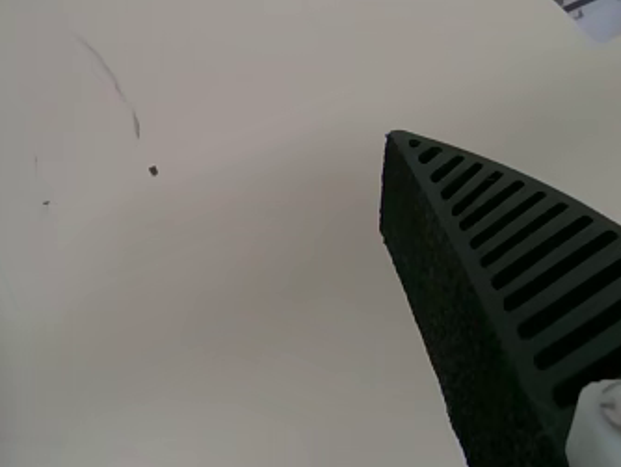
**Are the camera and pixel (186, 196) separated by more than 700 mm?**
no

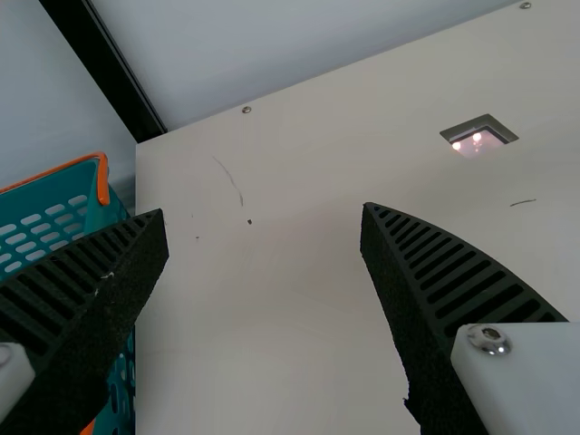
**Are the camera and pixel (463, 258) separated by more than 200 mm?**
no

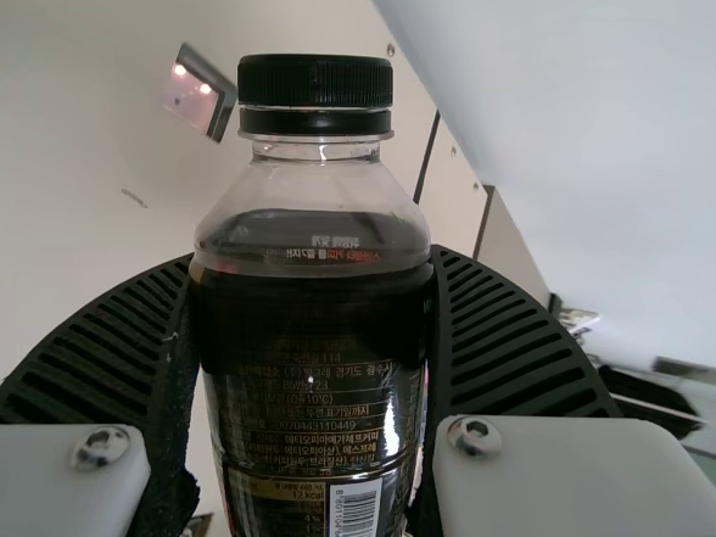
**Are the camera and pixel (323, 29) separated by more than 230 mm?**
yes

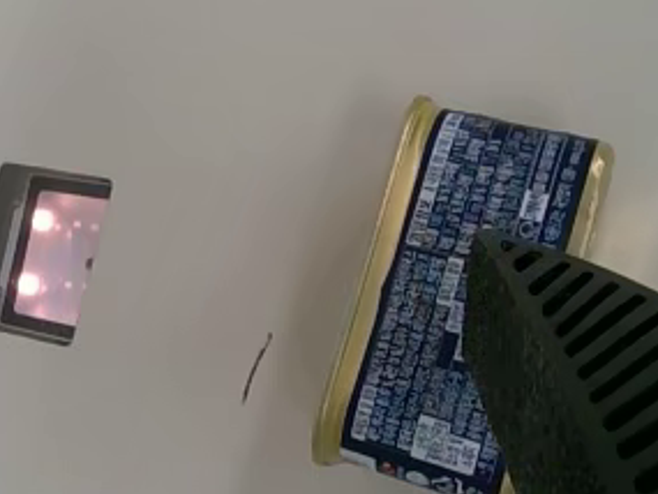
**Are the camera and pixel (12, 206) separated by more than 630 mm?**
no

